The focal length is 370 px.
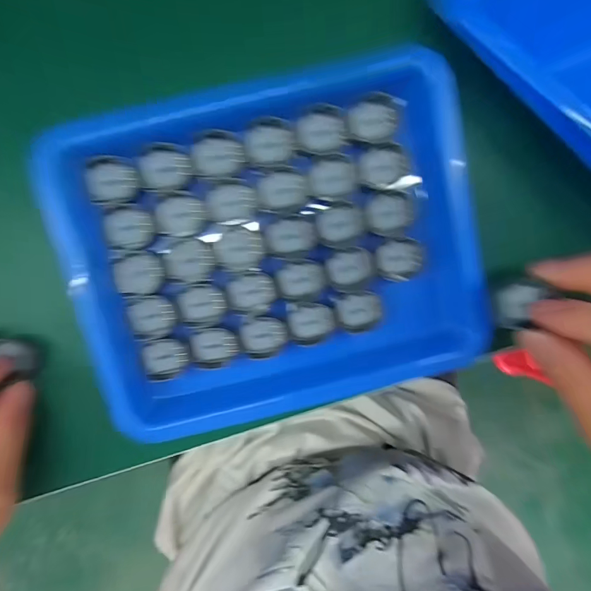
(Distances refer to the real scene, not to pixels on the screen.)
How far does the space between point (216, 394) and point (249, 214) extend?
0.107 m

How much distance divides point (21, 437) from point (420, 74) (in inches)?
11.81

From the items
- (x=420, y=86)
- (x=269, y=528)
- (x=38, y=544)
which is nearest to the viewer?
(x=420, y=86)

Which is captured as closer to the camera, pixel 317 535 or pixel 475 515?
pixel 317 535

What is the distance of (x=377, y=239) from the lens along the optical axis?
8.61 inches

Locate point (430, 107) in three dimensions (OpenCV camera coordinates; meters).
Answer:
(0.072, -0.100, 0.196)

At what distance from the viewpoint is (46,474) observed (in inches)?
8.94

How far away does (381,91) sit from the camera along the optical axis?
0.201 metres

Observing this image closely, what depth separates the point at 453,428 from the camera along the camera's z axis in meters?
0.366

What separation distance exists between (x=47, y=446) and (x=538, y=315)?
28.6cm

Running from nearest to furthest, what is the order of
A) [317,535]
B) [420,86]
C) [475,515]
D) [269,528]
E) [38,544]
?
[420,86] < [317,535] < [269,528] < [475,515] < [38,544]

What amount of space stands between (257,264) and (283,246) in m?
0.019

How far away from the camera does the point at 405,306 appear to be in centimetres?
22.3

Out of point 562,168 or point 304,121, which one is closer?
point 304,121

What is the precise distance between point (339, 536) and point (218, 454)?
0.148 meters

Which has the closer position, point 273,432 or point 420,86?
point 420,86

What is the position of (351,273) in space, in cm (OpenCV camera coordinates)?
(3.3, -1.3, 22.1)

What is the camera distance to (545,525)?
1043 millimetres

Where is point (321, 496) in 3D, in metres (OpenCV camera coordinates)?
(0.018, 0.140, 0.257)

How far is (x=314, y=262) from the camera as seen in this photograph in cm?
21.8

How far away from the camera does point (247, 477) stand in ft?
1.077

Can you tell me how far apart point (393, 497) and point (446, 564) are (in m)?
0.047

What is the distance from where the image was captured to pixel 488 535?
27.3 cm
